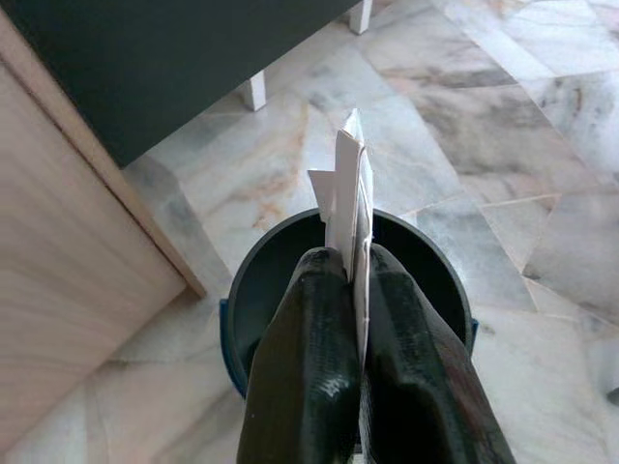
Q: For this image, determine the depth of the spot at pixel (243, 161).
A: 33.4 inches.
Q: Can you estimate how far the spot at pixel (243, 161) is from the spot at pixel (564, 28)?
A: 39.9 inches.
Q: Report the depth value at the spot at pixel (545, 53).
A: 41.9 inches.
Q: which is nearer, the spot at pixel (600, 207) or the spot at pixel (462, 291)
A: The spot at pixel (462, 291).
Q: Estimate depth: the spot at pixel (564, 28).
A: 43.9 inches.
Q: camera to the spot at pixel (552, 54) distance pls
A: 41.9 inches.
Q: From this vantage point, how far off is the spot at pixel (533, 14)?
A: 44.5 inches.
